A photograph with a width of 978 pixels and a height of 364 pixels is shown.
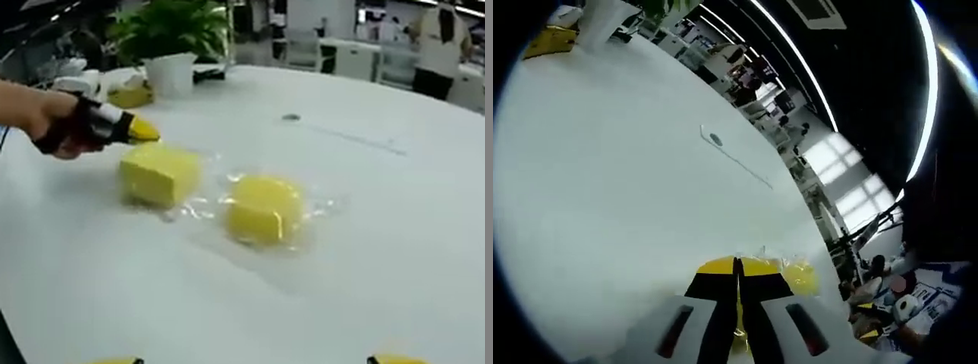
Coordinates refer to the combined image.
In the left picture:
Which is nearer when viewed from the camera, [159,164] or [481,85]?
[159,164]

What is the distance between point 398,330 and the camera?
0.624 feet

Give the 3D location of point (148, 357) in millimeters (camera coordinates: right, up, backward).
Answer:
(-72, -127, -187)

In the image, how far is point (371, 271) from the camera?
24.7cm

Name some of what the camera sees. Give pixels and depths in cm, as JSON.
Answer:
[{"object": "potted plant", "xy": [170, 37], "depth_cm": 76.0}, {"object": "white table", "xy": [437, 249], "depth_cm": 26.3}, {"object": "round port", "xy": [290, 117], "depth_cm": 62.6}]

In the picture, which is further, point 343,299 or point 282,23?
point 282,23

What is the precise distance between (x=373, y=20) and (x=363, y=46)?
321.5 centimetres

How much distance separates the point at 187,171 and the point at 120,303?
0.18m

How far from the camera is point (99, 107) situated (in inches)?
14.64

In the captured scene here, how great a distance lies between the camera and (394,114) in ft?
2.16

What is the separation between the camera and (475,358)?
15.1 centimetres

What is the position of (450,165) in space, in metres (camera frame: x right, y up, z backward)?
(0.352, 0.042, -0.428)

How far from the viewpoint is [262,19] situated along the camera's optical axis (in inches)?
201.36

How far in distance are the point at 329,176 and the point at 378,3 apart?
6.38m

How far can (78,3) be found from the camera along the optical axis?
14.176 feet

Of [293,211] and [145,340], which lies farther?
[293,211]

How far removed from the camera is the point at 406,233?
0.949 feet

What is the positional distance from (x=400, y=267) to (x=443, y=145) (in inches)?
15.42
